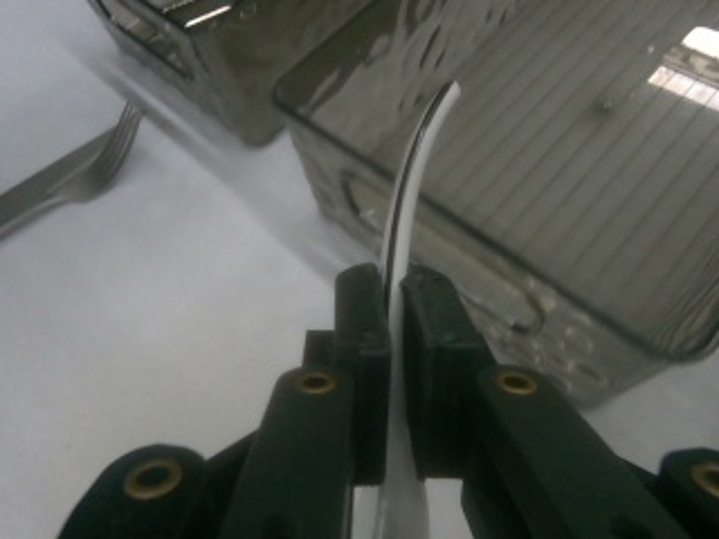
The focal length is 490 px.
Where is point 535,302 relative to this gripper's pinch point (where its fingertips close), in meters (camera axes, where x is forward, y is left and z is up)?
(0.029, -0.045, -0.003)

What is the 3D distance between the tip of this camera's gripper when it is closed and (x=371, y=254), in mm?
114

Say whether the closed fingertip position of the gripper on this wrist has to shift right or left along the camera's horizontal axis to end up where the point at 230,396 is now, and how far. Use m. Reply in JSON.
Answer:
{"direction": "left", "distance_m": 0.060}

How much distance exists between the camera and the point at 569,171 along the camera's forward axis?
228 millimetres

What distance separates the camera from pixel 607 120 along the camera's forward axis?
0.24 metres

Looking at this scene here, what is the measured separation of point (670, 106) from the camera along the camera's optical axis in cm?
23.7

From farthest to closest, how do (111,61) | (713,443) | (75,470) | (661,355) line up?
(111,61) > (75,470) > (713,443) > (661,355)

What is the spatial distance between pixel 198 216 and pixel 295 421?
206 millimetres

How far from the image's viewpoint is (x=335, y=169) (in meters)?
0.18

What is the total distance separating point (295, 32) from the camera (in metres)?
0.23

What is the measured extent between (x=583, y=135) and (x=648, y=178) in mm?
35

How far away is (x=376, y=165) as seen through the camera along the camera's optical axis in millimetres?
153

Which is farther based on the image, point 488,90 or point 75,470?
point 488,90

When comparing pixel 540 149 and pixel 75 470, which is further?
pixel 540 149

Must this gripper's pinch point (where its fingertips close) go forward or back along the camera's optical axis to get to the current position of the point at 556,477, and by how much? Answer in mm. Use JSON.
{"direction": "back", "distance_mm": 60}

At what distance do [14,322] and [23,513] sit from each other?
0.09m

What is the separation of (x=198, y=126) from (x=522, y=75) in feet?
0.58

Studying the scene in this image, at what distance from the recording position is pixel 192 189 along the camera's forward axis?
25.5cm

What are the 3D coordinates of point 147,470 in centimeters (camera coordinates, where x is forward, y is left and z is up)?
(5.4, 2.4, -2.3)

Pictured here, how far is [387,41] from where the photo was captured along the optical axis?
0.21 m

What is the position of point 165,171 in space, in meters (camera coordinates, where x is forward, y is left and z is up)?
(0.263, 0.106, 0.053)

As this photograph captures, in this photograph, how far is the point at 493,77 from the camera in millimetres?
258

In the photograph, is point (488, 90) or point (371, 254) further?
point (488, 90)

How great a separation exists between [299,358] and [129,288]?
0.10 metres

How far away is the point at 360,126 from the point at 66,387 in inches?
7.09

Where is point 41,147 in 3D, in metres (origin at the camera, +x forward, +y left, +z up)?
(0.284, 0.189, 0.073)

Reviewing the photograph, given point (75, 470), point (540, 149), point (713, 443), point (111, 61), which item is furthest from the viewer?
point (111, 61)
